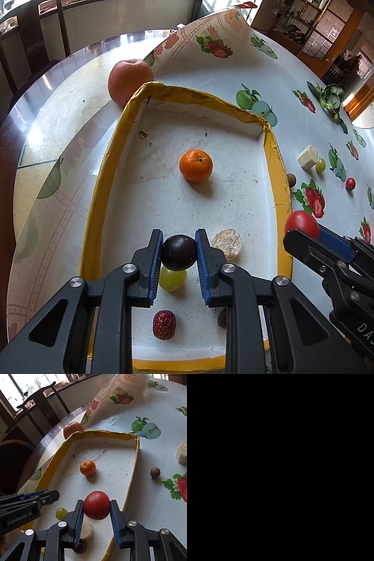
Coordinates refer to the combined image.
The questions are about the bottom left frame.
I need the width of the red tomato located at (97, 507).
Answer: The red tomato located at (97, 507) is approximately 2.8 centimetres in width.
